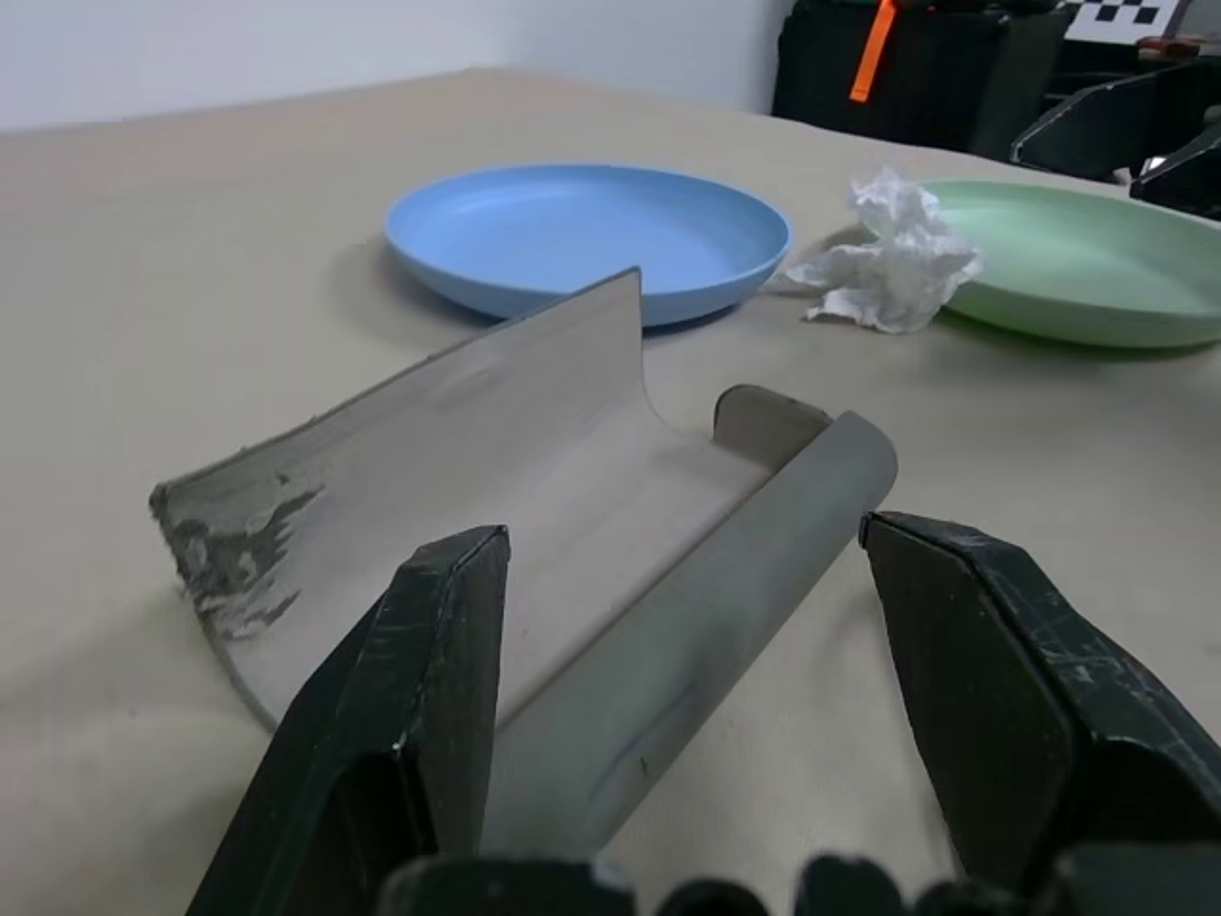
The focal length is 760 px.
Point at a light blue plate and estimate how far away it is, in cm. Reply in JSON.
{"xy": [455, 239], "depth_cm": 36.4}
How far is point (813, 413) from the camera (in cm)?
20.4
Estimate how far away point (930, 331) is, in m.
0.322
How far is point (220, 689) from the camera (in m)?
0.162
